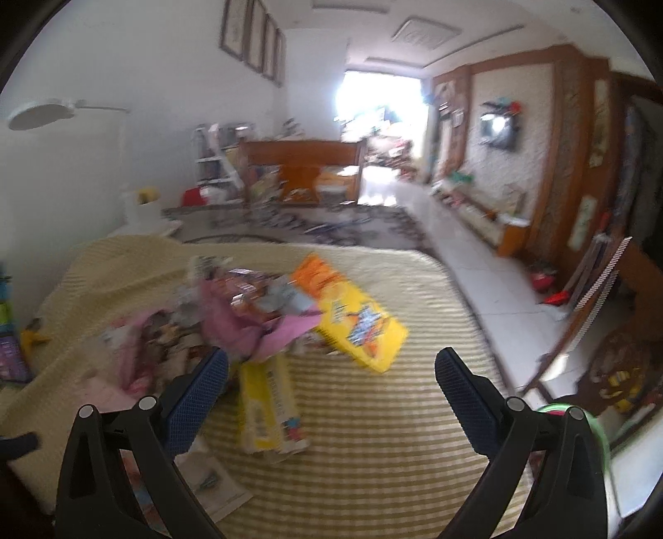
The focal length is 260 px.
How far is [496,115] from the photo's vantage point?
88.96 inches

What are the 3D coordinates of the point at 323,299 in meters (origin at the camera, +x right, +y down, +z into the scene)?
(-0.008, 0.019, 0.235)

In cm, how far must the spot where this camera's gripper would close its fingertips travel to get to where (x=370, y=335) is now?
11.6

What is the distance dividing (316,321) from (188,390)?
13.7 cm

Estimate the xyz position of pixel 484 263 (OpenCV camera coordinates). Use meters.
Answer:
(1.432, -0.145, 2.089)

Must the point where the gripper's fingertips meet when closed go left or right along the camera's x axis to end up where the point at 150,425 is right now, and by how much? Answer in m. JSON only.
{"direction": "left", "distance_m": 0.052}

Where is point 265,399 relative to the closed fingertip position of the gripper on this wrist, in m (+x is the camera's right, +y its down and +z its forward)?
(-0.059, 0.068, 0.070)

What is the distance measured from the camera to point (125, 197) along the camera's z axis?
479mm

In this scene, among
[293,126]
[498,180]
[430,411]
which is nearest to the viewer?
[430,411]

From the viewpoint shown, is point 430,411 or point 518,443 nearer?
point 518,443

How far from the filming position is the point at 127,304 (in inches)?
12.66

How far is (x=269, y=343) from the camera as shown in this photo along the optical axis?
7.13 inches

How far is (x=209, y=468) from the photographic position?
0.16 m

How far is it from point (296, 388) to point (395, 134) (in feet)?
17.98

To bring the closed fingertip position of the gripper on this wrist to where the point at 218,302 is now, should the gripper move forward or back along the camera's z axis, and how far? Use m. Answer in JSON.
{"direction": "forward", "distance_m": 0.049}

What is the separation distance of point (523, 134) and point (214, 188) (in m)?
3.10

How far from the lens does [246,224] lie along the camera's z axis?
0.60 metres

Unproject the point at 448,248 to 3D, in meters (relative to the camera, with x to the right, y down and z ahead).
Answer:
(1.133, -0.294, 2.283)

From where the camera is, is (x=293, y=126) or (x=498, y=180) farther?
(x=293, y=126)

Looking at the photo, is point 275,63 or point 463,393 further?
point 275,63

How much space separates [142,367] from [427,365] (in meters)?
0.32

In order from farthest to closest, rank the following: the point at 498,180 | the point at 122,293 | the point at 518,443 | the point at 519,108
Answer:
the point at 498,180, the point at 519,108, the point at 122,293, the point at 518,443

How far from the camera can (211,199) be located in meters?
1.06

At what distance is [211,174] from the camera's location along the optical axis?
3.477 ft

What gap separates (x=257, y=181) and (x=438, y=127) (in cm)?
477.5

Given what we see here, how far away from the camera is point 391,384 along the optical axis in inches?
9.99

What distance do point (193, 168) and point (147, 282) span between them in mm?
919
